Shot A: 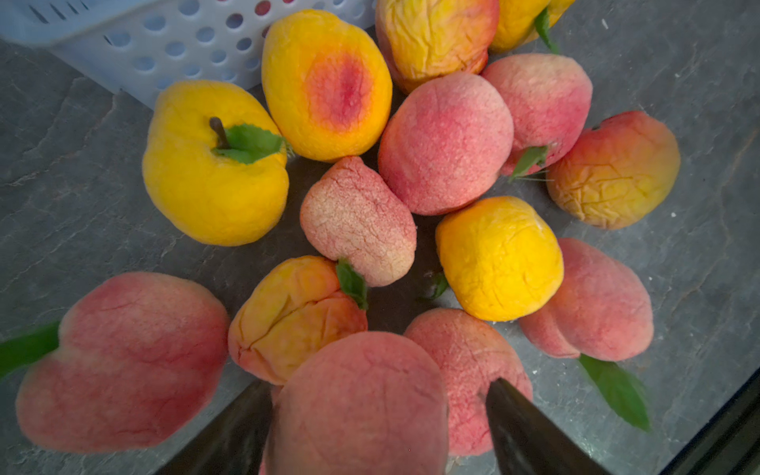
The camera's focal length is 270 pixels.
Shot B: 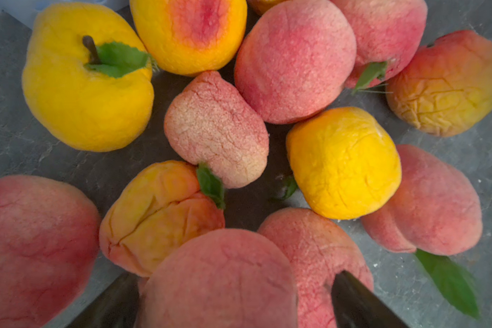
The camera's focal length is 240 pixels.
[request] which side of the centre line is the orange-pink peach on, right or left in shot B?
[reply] right
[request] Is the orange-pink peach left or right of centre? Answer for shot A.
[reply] right
